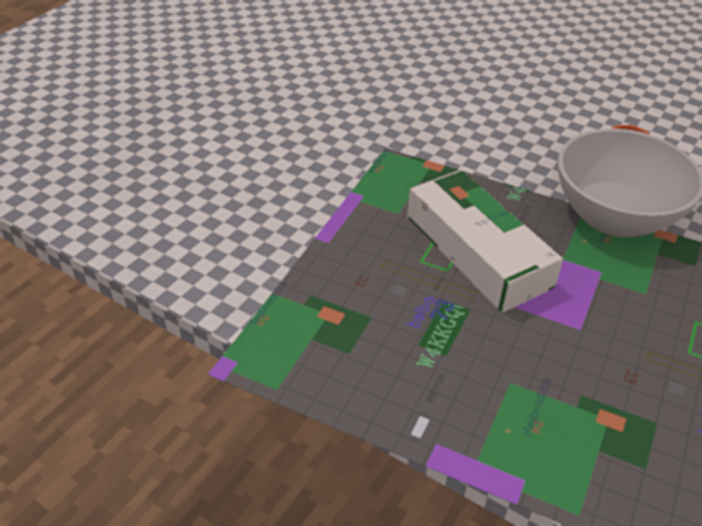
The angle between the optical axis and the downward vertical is 46°.
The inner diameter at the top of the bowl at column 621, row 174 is 11.8 cm.
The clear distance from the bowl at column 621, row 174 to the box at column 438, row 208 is 5.6 cm.
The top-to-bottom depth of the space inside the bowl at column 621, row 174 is 4.3 cm.
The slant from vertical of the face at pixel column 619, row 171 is 38°.
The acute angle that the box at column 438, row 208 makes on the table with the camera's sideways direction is 59°.
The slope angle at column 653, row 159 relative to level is 66°.
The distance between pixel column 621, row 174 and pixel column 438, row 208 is 20.2 cm.
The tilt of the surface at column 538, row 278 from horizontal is 89°.
